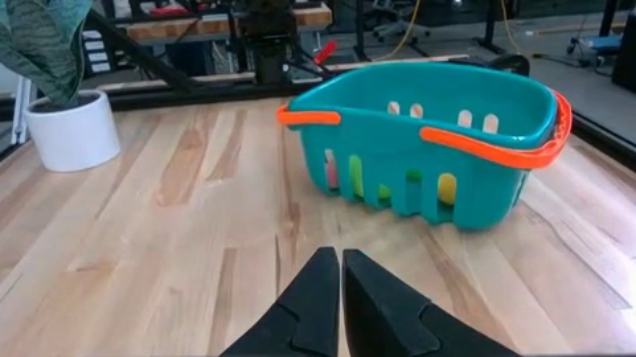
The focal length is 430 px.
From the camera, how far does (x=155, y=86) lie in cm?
75.6

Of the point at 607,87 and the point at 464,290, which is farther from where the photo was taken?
the point at 607,87

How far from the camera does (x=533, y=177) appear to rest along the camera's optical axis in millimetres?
436

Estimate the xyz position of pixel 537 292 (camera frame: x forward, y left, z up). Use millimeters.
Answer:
(295, -151, -79)

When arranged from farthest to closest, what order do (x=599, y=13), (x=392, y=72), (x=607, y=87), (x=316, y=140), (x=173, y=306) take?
(x=599, y=13)
(x=607, y=87)
(x=392, y=72)
(x=316, y=140)
(x=173, y=306)

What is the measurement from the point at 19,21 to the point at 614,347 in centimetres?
57.1

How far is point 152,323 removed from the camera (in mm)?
286

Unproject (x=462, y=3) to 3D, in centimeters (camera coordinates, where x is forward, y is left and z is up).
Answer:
(431.5, -141.6, 172.1)

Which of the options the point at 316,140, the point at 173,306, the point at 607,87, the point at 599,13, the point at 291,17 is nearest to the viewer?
the point at 173,306

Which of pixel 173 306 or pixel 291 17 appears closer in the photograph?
pixel 173 306

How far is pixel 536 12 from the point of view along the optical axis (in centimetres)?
446.9

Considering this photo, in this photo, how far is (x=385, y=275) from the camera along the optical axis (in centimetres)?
8.8

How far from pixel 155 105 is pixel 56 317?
1.575ft

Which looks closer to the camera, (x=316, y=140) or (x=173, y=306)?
(x=173, y=306)

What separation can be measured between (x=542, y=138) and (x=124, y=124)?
0.564 meters

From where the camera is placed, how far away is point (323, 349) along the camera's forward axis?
59 mm

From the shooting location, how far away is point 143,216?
410 millimetres

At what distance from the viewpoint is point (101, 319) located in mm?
291

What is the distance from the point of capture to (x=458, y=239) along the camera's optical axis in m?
0.353

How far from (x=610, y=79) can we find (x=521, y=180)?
3.486 m

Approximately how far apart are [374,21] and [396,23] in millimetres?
216

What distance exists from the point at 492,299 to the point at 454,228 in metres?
0.085

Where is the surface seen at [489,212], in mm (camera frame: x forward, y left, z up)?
(344, -137, -27)
